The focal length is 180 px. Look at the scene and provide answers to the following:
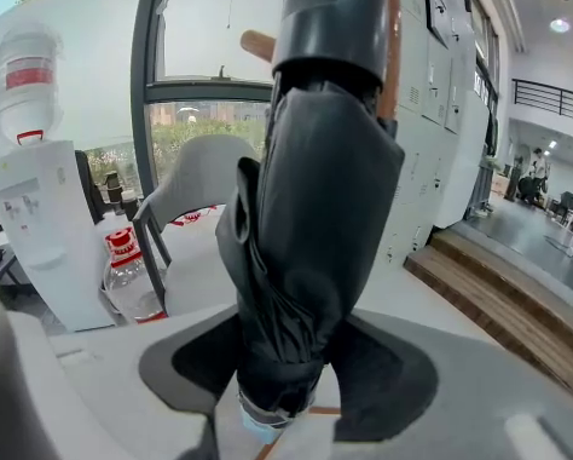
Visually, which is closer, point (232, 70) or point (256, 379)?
point (256, 379)

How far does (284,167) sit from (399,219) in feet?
3.445

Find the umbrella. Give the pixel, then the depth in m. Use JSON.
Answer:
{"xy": [317, 214], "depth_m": 0.056}

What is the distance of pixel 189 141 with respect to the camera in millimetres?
564

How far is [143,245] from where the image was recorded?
35.7 centimetres

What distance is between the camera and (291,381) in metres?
0.081

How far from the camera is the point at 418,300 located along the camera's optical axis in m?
0.929

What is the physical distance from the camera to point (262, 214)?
0.203 ft

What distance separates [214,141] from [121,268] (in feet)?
1.705

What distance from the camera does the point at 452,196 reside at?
3.429 ft

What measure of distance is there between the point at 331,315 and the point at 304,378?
0.044 m

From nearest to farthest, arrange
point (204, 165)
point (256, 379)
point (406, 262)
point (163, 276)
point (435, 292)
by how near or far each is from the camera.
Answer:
point (256, 379) < point (163, 276) < point (204, 165) < point (435, 292) < point (406, 262)

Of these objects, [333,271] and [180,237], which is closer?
[333,271]

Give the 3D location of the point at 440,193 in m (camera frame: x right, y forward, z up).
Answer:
(1.040, 1.004, 0.235)

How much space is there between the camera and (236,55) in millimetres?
790

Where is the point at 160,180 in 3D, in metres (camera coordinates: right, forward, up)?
(-0.779, 0.975, 0.293)

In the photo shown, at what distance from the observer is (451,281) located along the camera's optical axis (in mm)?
926

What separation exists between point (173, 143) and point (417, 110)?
4.204ft
